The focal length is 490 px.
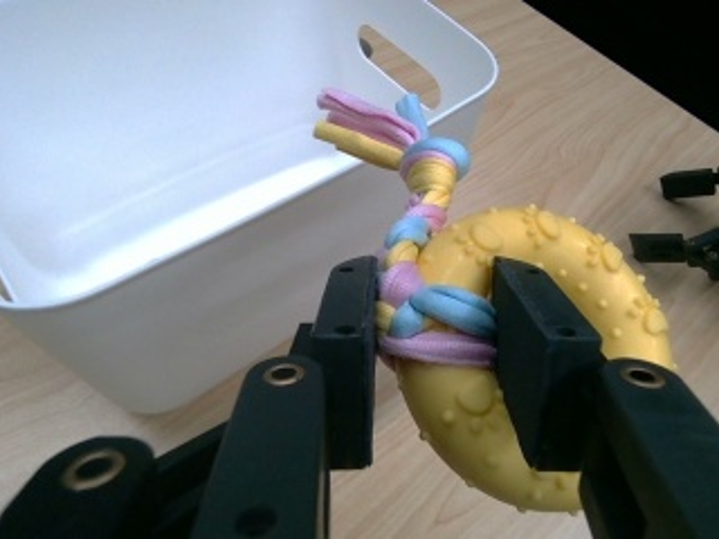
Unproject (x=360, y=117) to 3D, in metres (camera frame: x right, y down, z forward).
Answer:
(0.000, -0.046, 0.147)

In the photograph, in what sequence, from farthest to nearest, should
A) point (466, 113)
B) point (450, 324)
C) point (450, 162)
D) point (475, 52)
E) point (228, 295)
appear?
point (475, 52), point (466, 113), point (228, 295), point (450, 162), point (450, 324)

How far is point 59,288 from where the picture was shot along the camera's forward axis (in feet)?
1.049

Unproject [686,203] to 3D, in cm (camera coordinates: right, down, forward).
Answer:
(29.3, -6.0, 41.9)

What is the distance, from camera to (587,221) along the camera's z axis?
397 mm

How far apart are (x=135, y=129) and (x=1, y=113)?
0.074m

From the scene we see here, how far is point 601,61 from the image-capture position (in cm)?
52.8

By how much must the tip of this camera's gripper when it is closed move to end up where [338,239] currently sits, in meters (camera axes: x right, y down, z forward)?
(-0.026, -0.023, 0.133)

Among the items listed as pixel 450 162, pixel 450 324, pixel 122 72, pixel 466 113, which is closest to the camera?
pixel 450 324

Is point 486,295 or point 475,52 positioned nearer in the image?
point 486,295

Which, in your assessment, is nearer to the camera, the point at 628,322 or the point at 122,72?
the point at 628,322

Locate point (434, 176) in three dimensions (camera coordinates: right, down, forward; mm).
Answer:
(21, -26, 133)

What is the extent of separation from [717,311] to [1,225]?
491mm

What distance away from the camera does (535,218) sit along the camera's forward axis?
10.5cm

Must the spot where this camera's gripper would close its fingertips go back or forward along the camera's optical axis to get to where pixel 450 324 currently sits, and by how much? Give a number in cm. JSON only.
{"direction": "back", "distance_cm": 2.2}

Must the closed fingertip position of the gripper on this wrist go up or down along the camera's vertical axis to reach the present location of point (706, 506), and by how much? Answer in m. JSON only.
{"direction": "down", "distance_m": 0.016}

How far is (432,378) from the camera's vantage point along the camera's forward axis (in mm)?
92

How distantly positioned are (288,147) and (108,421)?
0.772 feet

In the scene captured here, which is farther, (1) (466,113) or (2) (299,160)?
(2) (299,160)

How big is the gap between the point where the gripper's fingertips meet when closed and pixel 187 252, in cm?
10.0

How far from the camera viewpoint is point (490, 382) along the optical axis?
92 millimetres

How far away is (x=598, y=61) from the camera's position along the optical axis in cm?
52.7

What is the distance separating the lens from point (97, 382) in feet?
0.730

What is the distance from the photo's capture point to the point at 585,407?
0.074 meters

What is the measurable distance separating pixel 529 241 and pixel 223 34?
298 millimetres

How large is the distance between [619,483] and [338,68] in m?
0.361

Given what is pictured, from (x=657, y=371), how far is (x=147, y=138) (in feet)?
1.131
